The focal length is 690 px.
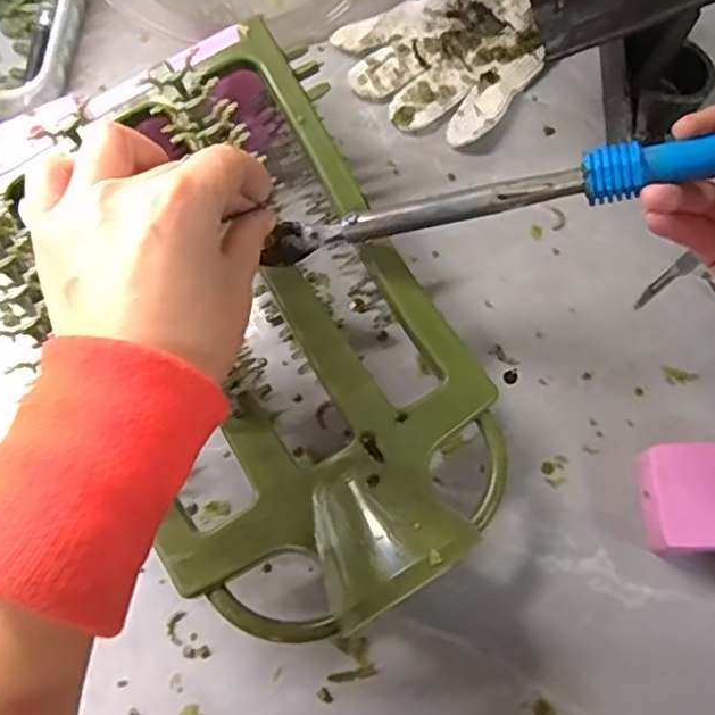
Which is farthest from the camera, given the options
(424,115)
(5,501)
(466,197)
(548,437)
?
(424,115)

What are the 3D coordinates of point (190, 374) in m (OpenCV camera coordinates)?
(-0.058, 0.006, 0.246)

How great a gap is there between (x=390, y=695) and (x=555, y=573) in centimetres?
10.5

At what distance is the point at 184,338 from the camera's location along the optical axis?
254 millimetres

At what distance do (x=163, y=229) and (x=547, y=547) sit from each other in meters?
0.253

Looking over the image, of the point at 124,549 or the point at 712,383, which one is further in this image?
the point at 712,383

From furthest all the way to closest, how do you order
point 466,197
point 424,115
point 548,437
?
1. point 424,115
2. point 548,437
3. point 466,197

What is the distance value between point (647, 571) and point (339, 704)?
0.573ft

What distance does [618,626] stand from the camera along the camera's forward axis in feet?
1.156

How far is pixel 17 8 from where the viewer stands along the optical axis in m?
0.503

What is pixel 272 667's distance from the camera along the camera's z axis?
0.353 meters

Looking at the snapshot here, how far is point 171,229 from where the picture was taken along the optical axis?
0.823ft

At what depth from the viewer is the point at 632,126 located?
41.4 centimetres

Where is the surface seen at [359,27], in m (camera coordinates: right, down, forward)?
(0.002, -0.235, 0.494)

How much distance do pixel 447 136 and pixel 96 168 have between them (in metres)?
0.254

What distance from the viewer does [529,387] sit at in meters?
0.398

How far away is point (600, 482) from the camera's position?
378 millimetres

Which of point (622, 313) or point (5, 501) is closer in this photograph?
point (5, 501)

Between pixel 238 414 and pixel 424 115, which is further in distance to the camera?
pixel 424 115

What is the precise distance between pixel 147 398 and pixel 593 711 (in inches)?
10.58

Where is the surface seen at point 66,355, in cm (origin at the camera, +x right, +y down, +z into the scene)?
(-10.0, -0.1, 24.2)

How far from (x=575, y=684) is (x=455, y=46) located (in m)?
0.409

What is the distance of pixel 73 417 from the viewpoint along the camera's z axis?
0.758 feet
